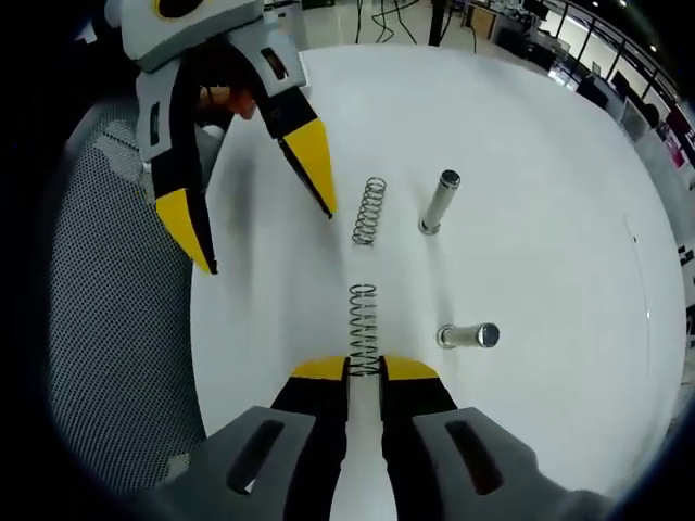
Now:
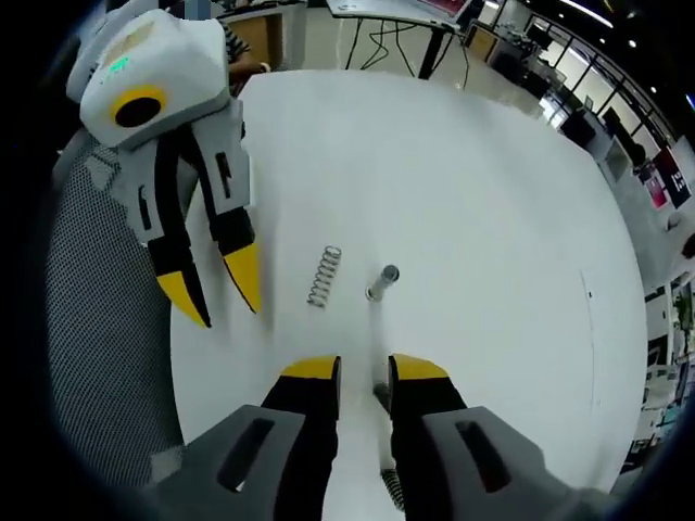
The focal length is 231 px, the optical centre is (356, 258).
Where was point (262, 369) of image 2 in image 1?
[298, 328]
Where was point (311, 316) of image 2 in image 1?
[357, 256]
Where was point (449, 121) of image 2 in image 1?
[468, 78]
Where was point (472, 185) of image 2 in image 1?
[505, 129]
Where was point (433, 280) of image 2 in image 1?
[488, 213]
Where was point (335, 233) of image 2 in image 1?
[374, 171]
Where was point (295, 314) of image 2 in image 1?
[339, 257]
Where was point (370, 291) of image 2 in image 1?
[424, 222]
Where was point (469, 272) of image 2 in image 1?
[522, 207]
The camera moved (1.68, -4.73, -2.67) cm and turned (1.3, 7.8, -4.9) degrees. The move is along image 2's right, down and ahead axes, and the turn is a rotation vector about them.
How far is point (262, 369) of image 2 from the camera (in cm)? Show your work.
Same point in image 1: (298, 328)
Lens distortion: too large to triangulate
Depth ≈ 16.6 cm
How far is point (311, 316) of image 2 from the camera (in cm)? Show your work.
Same point in image 1: (357, 256)
Lens distortion: small
Without the rotation = (357, 256) rotated by (-1.3, -7.8, 4.9) degrees = (325, 260)
Shift in y = 260 − 316 = -56 px
Pixels from centre = 260 − 258 = 2 px
Depth = (focal length × move down − pixels from centre × move ahead) ÷ shift = (231 × (-4.73) − 2 × (-2.67)) ÷ (-56) = (-1092.63 − (-5.34)) ÷ (-56) = -1087.29 ÷ (-56) = 19.4 cm
